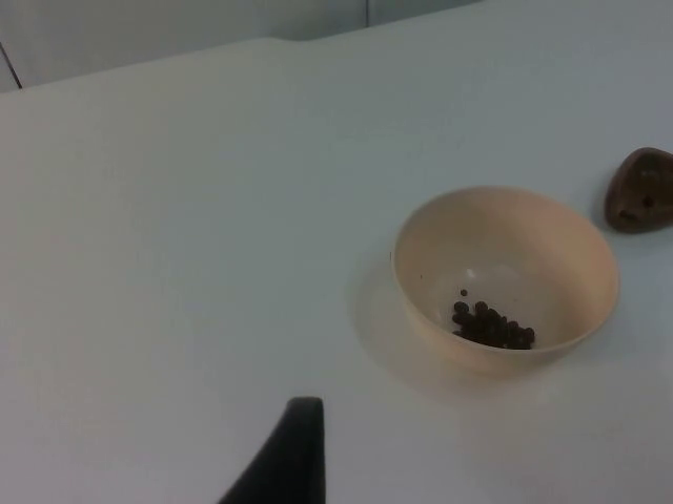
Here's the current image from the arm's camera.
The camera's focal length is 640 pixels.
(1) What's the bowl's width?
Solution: 145 mm
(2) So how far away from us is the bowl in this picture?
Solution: 495 mm
